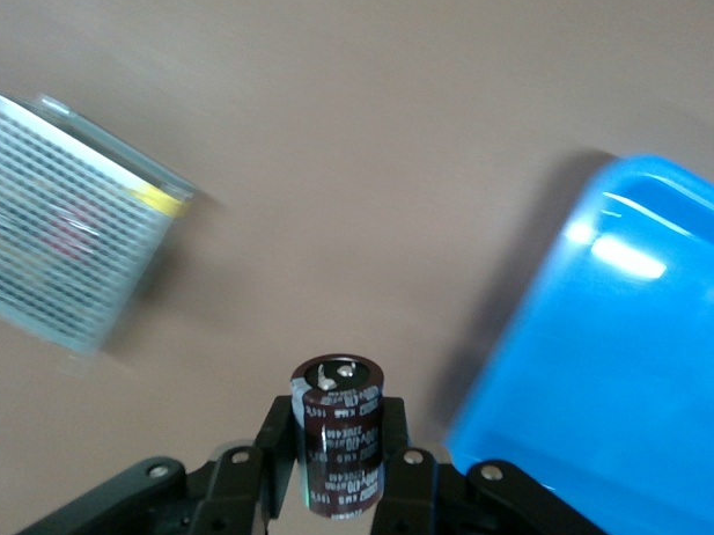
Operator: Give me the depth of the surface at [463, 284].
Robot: 30.5 cm
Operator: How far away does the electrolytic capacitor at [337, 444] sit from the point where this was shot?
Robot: 14.0 cm
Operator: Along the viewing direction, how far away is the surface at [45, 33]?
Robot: 26.2 cm
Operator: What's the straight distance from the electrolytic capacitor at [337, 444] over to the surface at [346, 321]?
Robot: 16.8 cm
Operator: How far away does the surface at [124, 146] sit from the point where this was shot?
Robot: 27.3 cm
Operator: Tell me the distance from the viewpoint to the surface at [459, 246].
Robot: 29.9 cm
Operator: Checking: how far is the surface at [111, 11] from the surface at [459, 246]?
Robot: 25.3 cm
